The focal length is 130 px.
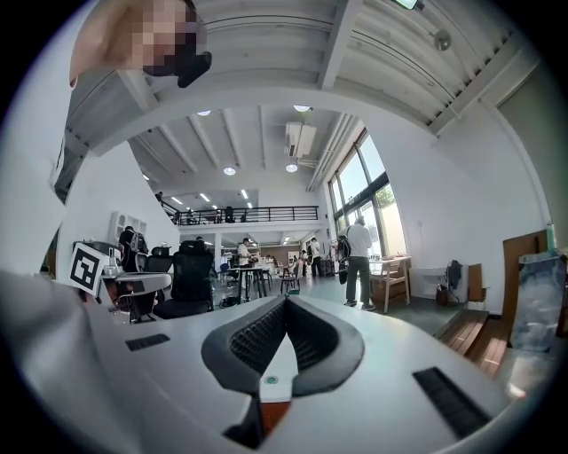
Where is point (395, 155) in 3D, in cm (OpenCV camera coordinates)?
(253.7, -163.8, 236.2)

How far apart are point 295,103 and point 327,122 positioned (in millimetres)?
4931

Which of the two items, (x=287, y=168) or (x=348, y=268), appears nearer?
(x=348, y=268)

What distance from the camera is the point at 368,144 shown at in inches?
143.52

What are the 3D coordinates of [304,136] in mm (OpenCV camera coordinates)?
(772, -3641, 4822)

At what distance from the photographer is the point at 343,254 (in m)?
2.196

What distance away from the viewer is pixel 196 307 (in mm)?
1129

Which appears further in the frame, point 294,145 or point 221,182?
point 221,182

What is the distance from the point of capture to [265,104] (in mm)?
1187

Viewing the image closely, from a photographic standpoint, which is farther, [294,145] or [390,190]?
[294,145]

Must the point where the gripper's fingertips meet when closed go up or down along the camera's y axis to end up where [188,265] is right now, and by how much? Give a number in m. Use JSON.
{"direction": "down", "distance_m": 0.475}

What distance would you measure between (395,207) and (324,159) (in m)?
3.952

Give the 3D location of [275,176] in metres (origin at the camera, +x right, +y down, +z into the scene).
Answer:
(-0.634, -3.027, 7.887)

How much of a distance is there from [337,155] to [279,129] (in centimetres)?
285.2

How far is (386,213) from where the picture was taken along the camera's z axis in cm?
327.7

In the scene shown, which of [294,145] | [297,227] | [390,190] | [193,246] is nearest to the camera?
[193,246]

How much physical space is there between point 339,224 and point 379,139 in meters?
4.120

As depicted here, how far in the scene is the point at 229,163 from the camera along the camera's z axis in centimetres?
741.5

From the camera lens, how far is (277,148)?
632.7 centimetres

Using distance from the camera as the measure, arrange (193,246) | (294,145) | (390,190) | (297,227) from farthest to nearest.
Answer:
1. (297,227)
2. (294,145)
3. (390,190)
4. (193,246)

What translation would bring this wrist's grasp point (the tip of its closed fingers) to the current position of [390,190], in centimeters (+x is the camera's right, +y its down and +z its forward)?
(287.7, -104.5, 296.1)

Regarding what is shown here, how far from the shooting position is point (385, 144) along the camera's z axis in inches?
101.95

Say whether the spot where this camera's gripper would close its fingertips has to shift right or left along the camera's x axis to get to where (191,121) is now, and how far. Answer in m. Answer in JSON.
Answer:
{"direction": "left", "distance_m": 4.126}

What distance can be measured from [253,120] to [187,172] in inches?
230.72

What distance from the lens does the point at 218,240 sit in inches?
269.92

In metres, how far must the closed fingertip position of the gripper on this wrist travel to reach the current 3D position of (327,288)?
4.254

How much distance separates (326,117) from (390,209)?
4.398m
